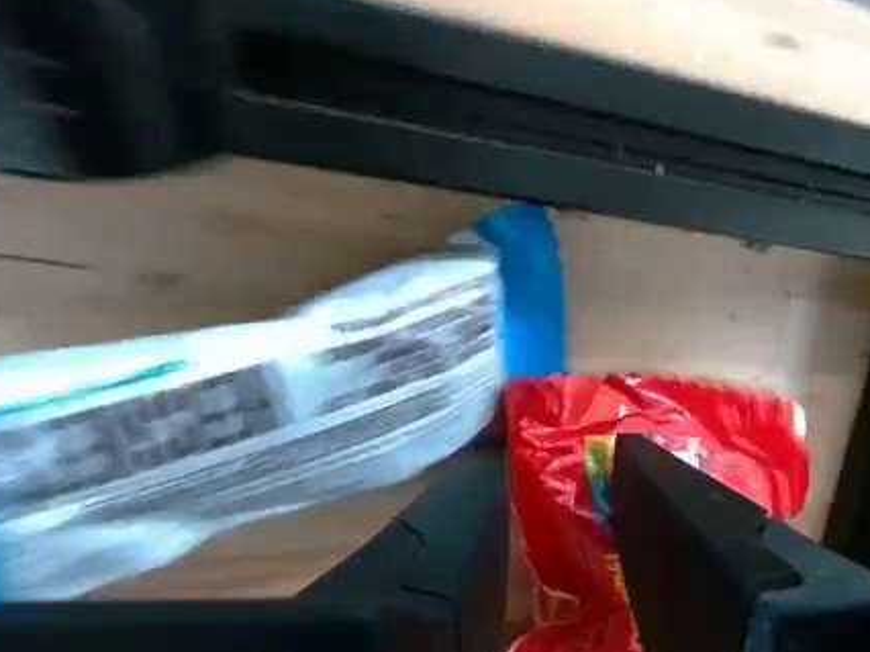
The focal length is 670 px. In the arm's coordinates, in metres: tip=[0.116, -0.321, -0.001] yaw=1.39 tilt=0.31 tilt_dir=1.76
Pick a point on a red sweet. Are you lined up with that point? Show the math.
Red sweet: pixel (734, 430)
Going straight down, the gripper lands at: (570, 459)
Gap right in the image ≈ 0.027 m
Gap up in the image ≈ 0.004 m
Image right, in the arm's axes = (cos(yaw), sin(yaw)) = (cos(1.39), sin(1.39)) = (0.180, 0.984)
Image up, in the arm's axes = (-sin(yaw), cos(yaw)) = (-0.984, 0.180)
Move = gap right · image right + gap up · image up = 0.027 · (0.180, 0.984) + 0.004 · (-0.984, 0.180) = (0.001, 0.027) m
New position = tip + move = (0.116, -0.321) + (0.001, 0.027) = (0.117, -0.294) m
Distance to move = √(0.001² + 0.027²) = 0.027 m
Lined up (within 0.02 m)? 0.027 ≥ 0.02, so no
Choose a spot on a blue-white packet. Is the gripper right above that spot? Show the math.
Blue-white packet: pixel (209, 422)
Going straight down, the gripper lands at: (570, 459)
Gap right in the image ≈ -0.053 m
Gap up in the image ≈ 0.016 m
Image right, in the arm's axes = (cos(yaw), sin(yaw)) = (cos(1.39), sin(1.39)) = (0.180, 0.984)
Image up, in the arm's axes = (-sin(yaw), cos(yaw)) = (-0.984, 0.180)
Move = gap right · image right + gap up · image up = -0.053 · (0.180, 0.984) + 0.016 · (-0.984, 0.180) = (-0.025, -0.049) m
New position = tip + move = (0.116, -0.321) + (-0.025, -0.049) = (0.091, -0.370) m
Distance to move = √((-0.025)² + (-0.049)²) = 0.055 m
Lined up (within 0.02 m)? 0.055 ≥ 0.02, so no
